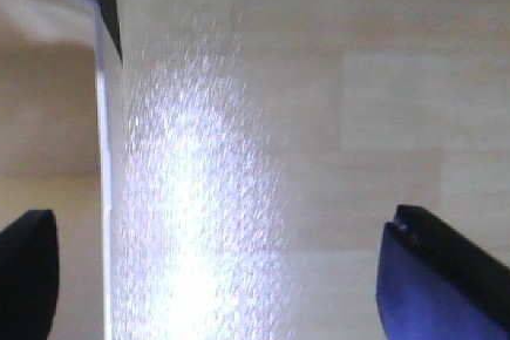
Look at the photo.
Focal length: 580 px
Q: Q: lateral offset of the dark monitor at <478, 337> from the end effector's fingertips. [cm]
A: Right by 3.4 cm
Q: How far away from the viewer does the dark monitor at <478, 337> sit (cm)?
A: Approx. 8.0 cm
